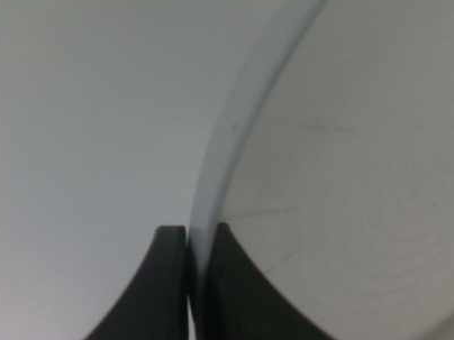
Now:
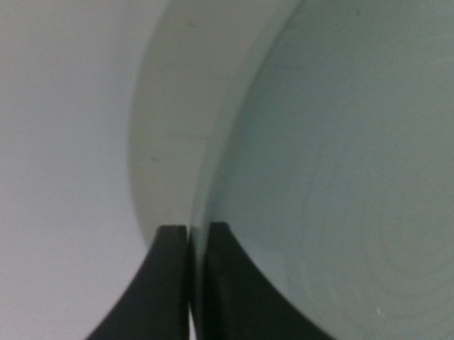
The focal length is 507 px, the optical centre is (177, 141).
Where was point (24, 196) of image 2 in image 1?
out of view
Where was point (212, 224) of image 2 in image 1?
on the gripper
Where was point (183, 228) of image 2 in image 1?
on the gripper
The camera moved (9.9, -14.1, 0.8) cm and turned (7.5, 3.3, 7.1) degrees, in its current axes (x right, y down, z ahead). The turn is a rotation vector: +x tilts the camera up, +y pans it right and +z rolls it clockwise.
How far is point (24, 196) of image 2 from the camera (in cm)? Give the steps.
Same point in image 1: out of view, so can't triangulate
Depth by eye ~ 19.1 cm
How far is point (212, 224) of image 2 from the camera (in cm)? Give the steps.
Same point in image 1: it moves with the camera, so can't triangulate
Depth by eye ~ 11.3 cm
